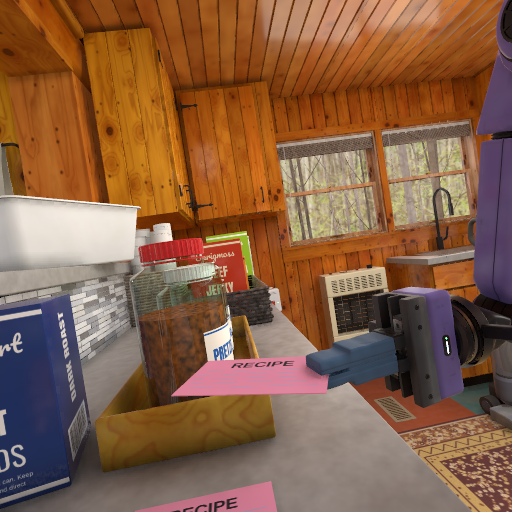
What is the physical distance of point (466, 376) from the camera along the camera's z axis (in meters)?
2.114

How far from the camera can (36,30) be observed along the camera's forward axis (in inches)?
44.41

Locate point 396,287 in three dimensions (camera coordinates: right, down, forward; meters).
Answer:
(1.100, 0.247, 2.543)

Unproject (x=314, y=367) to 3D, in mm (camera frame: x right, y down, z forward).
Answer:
(49, 94, 274)

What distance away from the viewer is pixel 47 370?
1.135 ft

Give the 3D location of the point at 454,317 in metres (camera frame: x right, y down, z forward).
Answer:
(0.180, 0.056, 0.294)

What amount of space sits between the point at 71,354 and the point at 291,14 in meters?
1.846

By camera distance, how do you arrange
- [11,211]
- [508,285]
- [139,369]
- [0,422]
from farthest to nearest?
[11,211] → [139,369] → [0,422] → [508,285]

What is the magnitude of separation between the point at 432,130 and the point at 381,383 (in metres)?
2.047

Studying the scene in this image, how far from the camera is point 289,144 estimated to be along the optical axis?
253.1 centimetres

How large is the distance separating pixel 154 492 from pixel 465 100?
3.321 m

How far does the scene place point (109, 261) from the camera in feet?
3.180

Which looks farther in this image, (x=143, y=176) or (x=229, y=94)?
(x=229, y=94)

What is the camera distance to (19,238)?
735 millimetres

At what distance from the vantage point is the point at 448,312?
0.949 ft

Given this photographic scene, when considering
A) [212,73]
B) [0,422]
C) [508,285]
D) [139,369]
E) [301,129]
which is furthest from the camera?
[301,129]

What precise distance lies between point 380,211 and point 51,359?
104.34 inches

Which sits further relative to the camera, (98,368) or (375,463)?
(98,368)

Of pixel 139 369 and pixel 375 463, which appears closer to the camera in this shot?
pixel 375 463

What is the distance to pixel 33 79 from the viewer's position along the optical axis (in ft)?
4.471

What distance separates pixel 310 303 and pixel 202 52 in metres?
1.829

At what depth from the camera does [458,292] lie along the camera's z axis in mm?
2106

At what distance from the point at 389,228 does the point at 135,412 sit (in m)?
2.551
